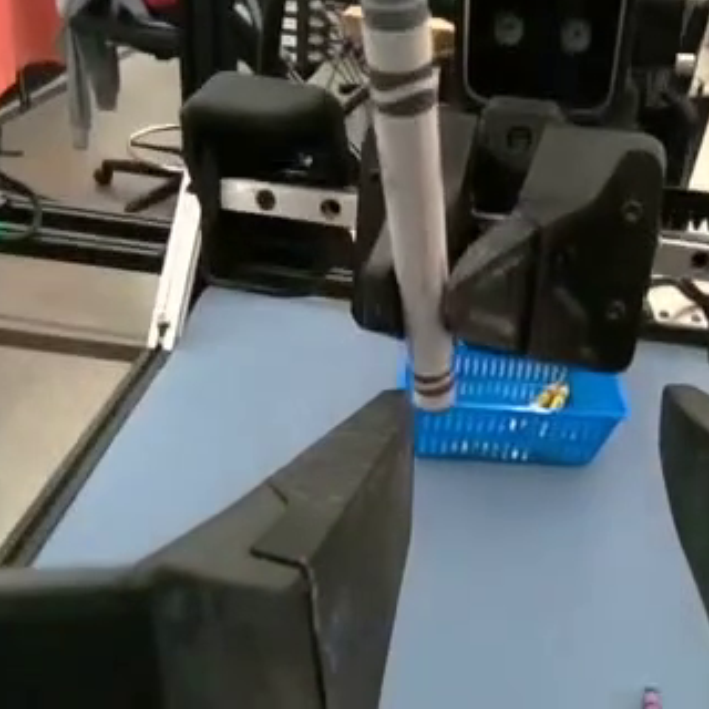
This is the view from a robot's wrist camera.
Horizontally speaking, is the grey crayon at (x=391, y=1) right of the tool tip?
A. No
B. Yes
A
